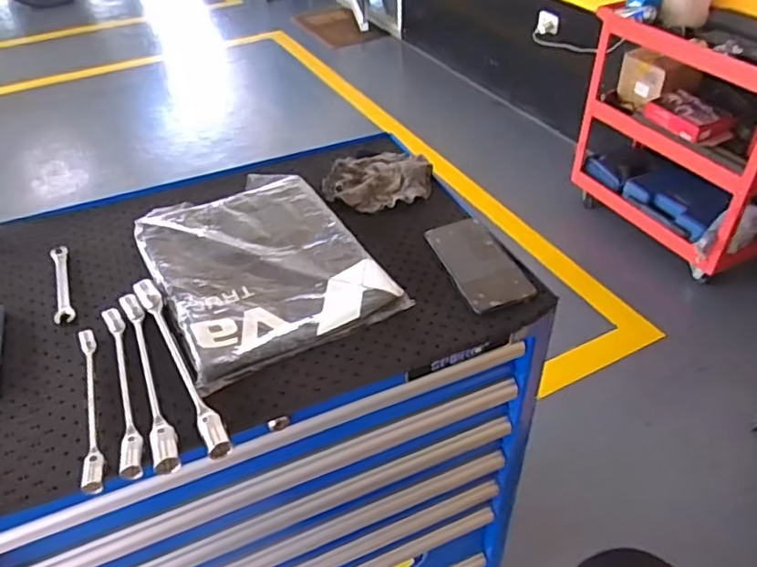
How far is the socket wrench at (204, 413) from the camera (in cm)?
63.2
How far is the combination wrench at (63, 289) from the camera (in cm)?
74.1
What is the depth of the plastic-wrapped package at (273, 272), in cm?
74.6
